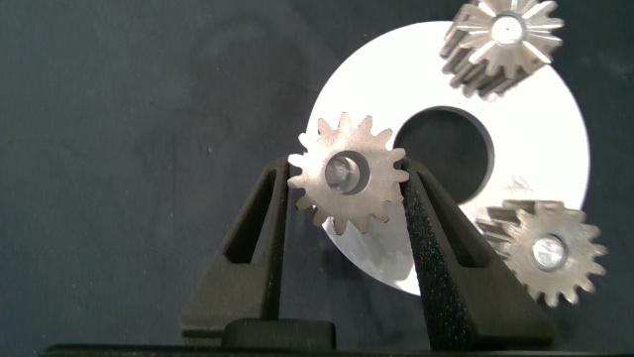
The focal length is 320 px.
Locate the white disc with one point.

(540, 149)

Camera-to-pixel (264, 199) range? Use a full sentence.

In camera coordinates, pixel (264, 199) has a depth of 4.0 inches.

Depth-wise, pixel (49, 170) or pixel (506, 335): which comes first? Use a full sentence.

Comparing pixel (49, 170) and pixel (506, 335), the smaller distance from the camera belongs to pixel (506, 335).

